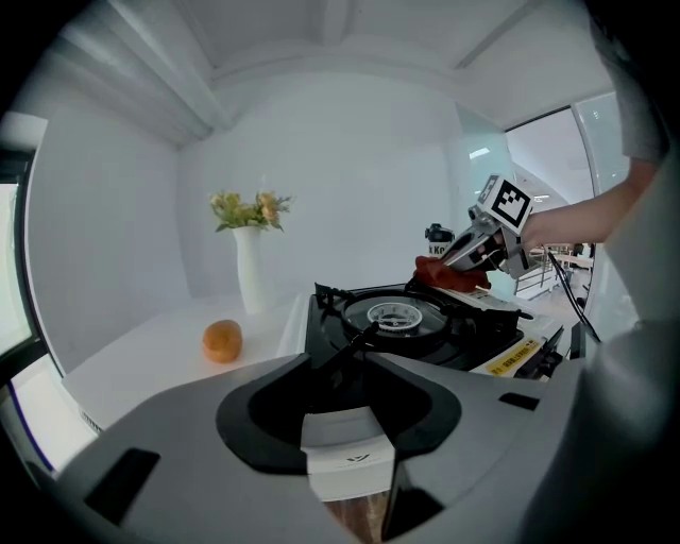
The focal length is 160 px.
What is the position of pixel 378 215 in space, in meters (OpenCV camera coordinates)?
(0.283, -0.414, 1.061)

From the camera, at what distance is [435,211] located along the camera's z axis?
1.103m

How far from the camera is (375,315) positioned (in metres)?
0.200

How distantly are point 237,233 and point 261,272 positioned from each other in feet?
0.407

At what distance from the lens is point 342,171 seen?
3.186 feet

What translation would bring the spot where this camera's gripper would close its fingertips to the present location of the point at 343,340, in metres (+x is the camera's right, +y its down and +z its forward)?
(-0.002, 0.013, 0.045)

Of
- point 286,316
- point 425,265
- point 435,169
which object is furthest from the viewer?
point 435,169

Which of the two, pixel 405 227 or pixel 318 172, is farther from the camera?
pixel 405 227

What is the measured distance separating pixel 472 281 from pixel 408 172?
1.135 metres

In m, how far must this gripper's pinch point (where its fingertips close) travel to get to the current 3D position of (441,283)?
0.220

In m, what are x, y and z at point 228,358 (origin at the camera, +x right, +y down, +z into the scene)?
(-0.175, 0.135, 0.212)

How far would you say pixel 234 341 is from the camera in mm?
226

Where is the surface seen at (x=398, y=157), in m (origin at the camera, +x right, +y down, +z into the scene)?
(0.444, -0.854, 0.982)

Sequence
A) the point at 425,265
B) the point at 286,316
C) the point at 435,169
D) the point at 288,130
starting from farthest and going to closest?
1. the point at 435,169
2. the point at 288,130
3. the point at 286,316
4. the point at 425,265

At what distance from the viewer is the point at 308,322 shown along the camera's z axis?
190 millimetres

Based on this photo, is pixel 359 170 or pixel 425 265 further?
pixel 359 170

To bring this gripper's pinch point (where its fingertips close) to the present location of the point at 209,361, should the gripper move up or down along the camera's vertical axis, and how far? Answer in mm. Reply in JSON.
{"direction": "down", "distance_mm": 102}

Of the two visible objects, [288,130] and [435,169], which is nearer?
[288,130]

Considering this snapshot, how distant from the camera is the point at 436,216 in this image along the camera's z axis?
1.111m

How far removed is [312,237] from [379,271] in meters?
0.531

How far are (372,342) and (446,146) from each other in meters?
1.677

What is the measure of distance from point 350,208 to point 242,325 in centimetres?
93.9

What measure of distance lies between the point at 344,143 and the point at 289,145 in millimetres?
377

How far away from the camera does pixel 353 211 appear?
1038 mm

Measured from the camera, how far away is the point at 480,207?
0.204 m

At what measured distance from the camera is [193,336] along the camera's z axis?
29.6 cm

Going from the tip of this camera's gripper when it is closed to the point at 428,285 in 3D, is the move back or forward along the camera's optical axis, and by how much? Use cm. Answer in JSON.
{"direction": "forward", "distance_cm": 15.9}
